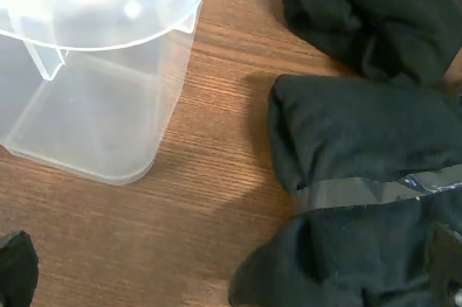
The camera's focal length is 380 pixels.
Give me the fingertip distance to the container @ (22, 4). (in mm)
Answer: 80 millimetres.
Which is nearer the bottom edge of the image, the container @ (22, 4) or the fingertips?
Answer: The fingertips.
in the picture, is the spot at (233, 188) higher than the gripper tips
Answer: Yes.
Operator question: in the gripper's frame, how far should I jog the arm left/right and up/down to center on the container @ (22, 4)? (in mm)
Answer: Left: 50 millimetres; up: 56 millimetres.
